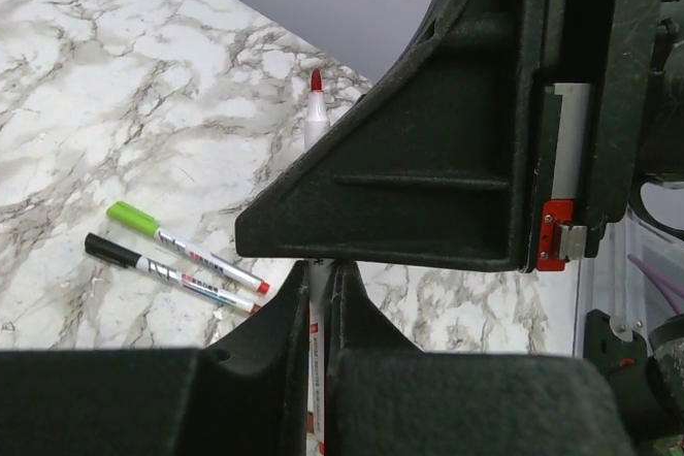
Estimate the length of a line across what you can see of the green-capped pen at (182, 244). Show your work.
Actual span ≈ 14.1 cm
Opposite edges: (110, 206), (268, 289)
Apparent span = √((268 - 110)² + (289 - 206)²) = 178 px
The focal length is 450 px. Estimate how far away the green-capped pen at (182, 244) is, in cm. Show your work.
Distance = focal length × actual span / apparent span = 450 × 14.1 / 178 = 35.6 cm
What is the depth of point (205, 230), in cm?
38.0
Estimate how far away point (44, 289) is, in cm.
30.9
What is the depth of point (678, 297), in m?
0.556
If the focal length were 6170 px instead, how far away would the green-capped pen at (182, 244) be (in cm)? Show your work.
Distance = focal length × actual span / apparent span = 6170 × 14.1 / 178 = 488.7 cm
